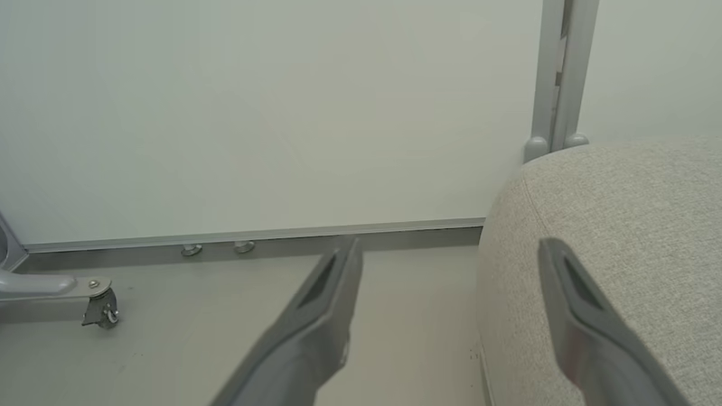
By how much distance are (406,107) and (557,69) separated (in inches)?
9.82

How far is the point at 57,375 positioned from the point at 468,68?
80.1 centimetres

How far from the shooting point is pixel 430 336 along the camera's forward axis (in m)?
0.692

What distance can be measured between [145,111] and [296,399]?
2.551 ft

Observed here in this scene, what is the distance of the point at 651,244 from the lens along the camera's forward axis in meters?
0.294

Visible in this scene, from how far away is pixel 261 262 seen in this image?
0.918m

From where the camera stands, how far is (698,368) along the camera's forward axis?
0.214 meters

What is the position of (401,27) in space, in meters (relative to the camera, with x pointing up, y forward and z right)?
(0.260, 0.658, 0.061)

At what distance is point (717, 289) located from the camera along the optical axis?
0.806 feet

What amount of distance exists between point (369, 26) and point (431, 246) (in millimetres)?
432

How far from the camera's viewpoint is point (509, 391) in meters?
0.355

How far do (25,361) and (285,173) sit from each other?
514mm

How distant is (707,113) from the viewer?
0.674m

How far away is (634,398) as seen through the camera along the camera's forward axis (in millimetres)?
61

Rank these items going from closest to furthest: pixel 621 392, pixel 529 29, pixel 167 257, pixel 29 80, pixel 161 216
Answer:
pixel 621 392
pixel 529 29
pixel 29 80
pixel 161 216
pixel 167 257

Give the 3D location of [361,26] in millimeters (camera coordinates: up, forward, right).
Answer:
(260, 663, 3)

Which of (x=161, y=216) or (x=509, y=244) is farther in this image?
(x=161, y=216)

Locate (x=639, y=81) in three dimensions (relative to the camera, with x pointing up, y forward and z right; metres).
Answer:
(0.200, 0.662, 0.451)

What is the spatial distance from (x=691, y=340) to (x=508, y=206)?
230 millimetres

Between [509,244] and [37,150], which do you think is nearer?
[509,244]

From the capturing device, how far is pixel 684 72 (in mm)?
646

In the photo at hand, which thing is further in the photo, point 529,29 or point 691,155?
point 529,29

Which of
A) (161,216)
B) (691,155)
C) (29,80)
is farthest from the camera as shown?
(161,216)
